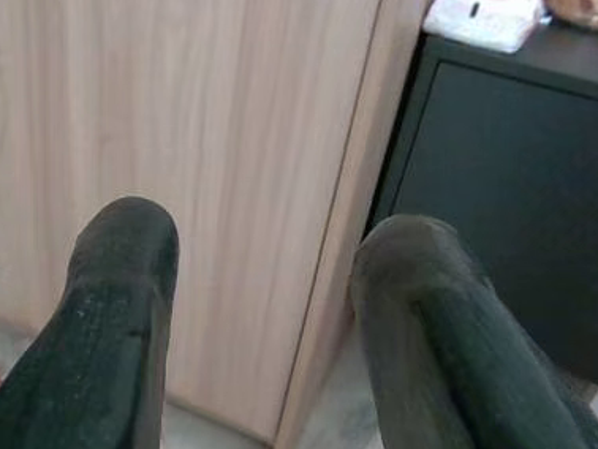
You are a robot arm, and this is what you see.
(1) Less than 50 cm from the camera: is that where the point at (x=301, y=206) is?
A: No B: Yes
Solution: A
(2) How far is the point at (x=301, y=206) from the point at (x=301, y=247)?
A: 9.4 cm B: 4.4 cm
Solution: B
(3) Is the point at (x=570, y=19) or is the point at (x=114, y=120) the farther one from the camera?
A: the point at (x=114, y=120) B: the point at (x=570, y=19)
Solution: B
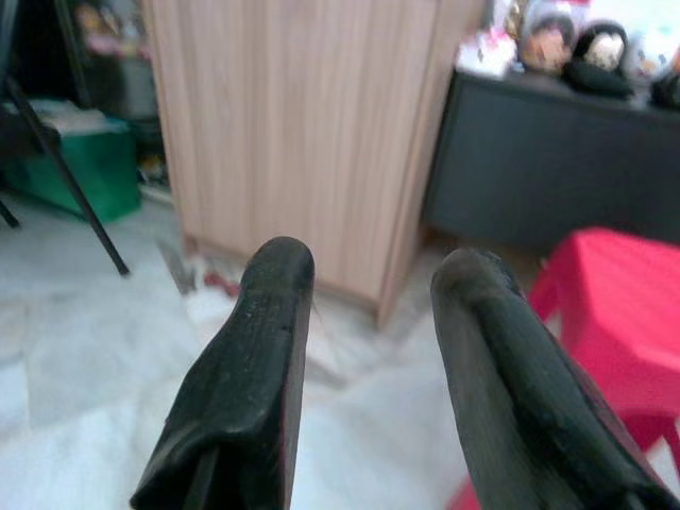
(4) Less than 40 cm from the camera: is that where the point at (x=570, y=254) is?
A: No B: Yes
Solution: A
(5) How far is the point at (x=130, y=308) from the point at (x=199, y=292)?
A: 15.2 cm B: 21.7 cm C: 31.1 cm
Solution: A
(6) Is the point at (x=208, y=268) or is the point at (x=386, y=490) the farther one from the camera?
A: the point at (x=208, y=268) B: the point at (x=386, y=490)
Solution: A
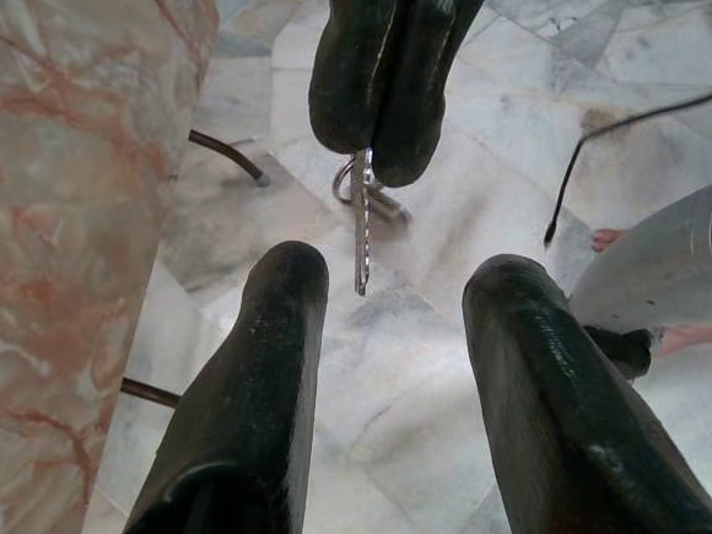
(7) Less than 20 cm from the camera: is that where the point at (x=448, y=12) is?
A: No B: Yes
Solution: B
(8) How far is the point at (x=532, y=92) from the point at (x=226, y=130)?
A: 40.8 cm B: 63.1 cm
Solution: B
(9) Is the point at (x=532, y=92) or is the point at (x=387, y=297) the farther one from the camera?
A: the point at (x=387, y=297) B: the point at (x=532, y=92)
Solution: B
